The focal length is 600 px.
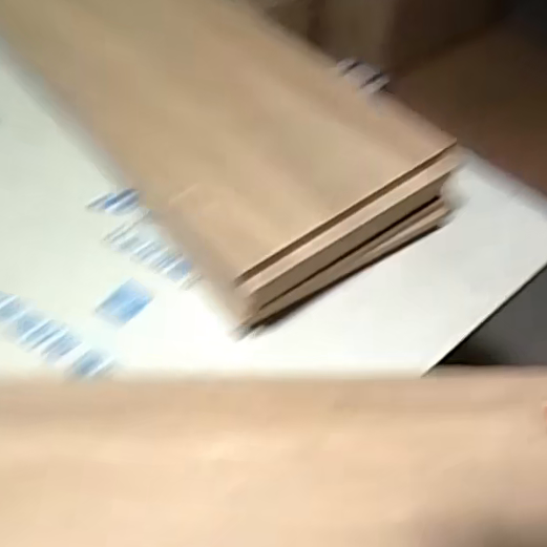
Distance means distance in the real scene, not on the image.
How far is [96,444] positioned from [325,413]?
6.87 inches

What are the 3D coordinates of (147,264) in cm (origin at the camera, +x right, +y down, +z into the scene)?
(-12.1, -0.9, 57.0)

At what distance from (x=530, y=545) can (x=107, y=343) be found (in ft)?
1.157

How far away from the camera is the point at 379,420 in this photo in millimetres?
455

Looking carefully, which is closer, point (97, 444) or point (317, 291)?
point (97, 444)

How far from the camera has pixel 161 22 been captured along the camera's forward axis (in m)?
0.643

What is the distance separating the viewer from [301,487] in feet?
1.378

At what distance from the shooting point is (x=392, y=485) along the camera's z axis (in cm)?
42.2

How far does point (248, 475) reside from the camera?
0.424 metres

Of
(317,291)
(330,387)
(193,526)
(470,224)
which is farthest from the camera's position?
(470,224)

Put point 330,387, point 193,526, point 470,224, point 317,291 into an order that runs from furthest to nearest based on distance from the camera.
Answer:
point 470,224 → point 317,291 → point 330,387 → point 193,526

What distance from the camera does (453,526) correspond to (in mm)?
404

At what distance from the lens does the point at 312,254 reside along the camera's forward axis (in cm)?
47.9

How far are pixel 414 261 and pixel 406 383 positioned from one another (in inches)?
5.72

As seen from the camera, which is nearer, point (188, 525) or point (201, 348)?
point (188, 525)

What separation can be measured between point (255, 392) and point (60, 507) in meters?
0.162

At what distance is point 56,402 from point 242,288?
0.562ft

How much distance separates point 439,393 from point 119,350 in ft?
0.867

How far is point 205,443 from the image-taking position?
43.8cm

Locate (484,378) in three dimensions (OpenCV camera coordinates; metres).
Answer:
(0.169, 0.084, 0.476)

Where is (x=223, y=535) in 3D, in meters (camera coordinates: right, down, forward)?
(-0.035, 0.181, 0.406)

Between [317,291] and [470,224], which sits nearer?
[317,291]

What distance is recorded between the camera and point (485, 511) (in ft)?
1.341
